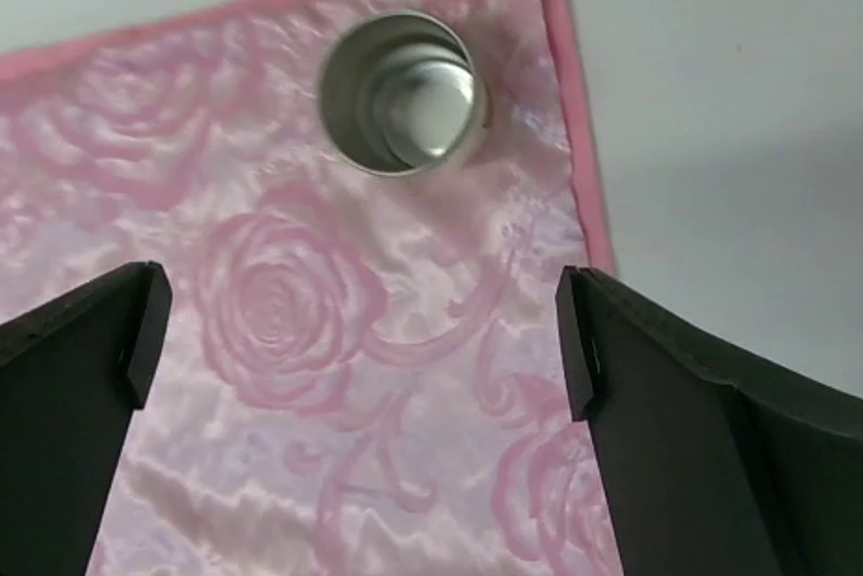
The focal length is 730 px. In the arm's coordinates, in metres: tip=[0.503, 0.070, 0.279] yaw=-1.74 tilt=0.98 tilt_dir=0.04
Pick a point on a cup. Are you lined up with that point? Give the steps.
Cup: at (418, 101)
Going straight down, the gripper lands at: (526, 260)
Gap right in the picture: about -0.058 m
Gap up in the picture: about 0.089 m
Picture right, in the arm's axes = (cos(yaw), sin(yaw)) = (cos(-1.74), sin(-1.74)) = (-0.168, -0.986)
Picture up, in the arm's axes = (-sin(yaw), cos(yaw)) = (0.986, -0.168)
Move = gap right * picture right + gap up * picture up = -0.058 * (-0.168, -0.986) + 0.089 * (0.986, -0.168) = (0.097, 0.042) m
New position = tip + move = (0.503, 0.070) + (0.097, 0.042) = (0.600, 0.112) m
Length of the move = sqrt(0.097^2 + 0.042^2) = 0.106 m
Lined up (within 0.02 m)? 0.106 >= 0.02, so no
